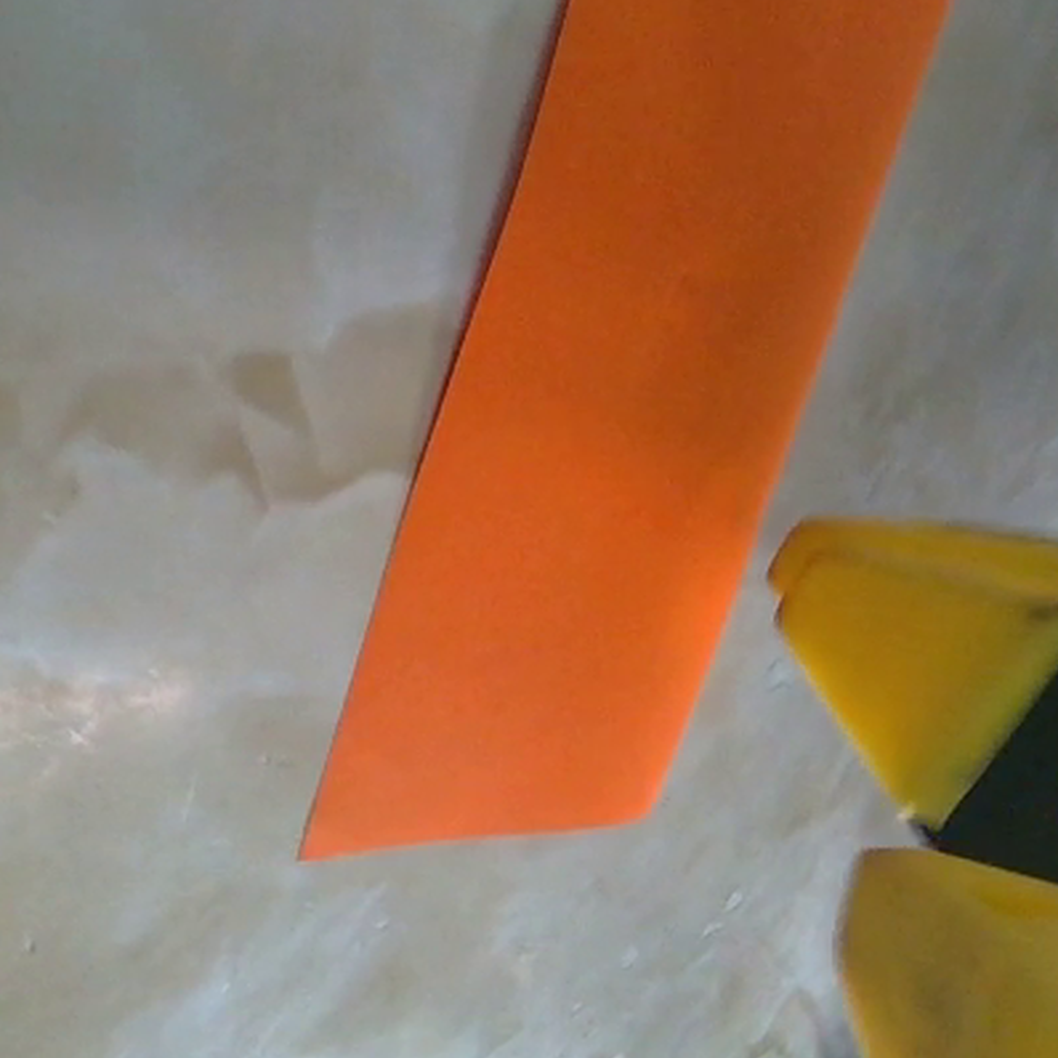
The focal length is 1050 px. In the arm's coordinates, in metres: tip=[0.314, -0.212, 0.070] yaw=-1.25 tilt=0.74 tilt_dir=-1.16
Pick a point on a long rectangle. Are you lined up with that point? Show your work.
Long rectangle: at (684, 346)
Going straight down, the gripper lands at: (117, 661)
Offset right in the picture ≈ 0.111 m
Offset up in the picture ≈ 0.024 m
Picture right, in the arm's axes = (cos(yaw), sin(yaw)) = (cos(-1.25), sin(-1.25)) = (0.315, -0.949)
Picture up, in the arm's axes = (-sin(yaw), cos(yaw)) = (0.949, 0.315)
Move = offset right · picture right + offset up · picture up = 0.111 · (0.315, -0.949) + 0.024 · (0.949, 0.315) = (0.058, -0.098) m
Target = tip + move = (0.314, -0.212) + (0.058, -0.098) = (0.372, -0.310) m
Length of the move = √(0.058² + (-0.098)²) = 0.114 m
Lined up (within 0.02 m)? 0.114 ≥ 0.02, so no
